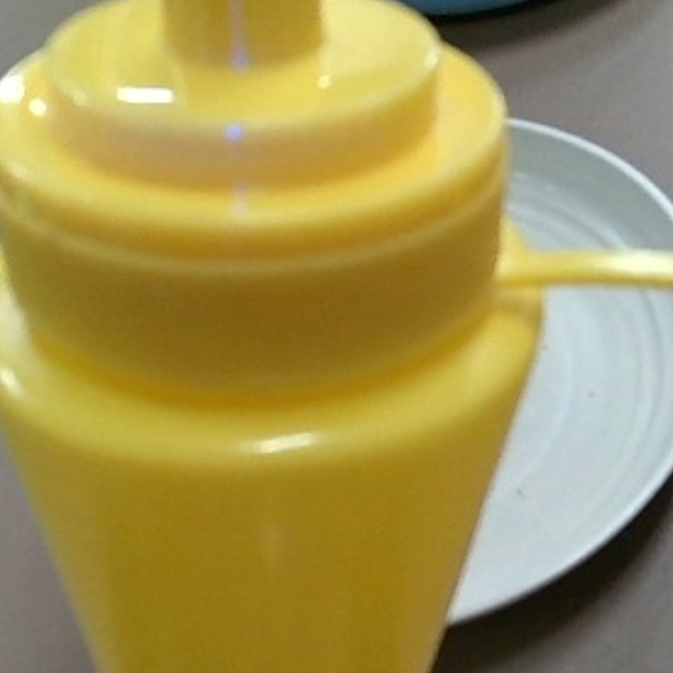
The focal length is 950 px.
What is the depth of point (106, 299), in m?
0.066
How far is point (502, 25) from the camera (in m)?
0.396
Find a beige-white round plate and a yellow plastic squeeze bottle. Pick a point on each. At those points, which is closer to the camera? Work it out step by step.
Beige-white round plate: at (625, 363), depth: about 27.4 cm
Yellow plastic squeeze bottle: at (248, 346), depth: about 6.6 cm
Depths: 6.6 < 27.4
Closer: yellow plastic squeeze bottle
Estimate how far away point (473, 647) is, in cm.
24.3
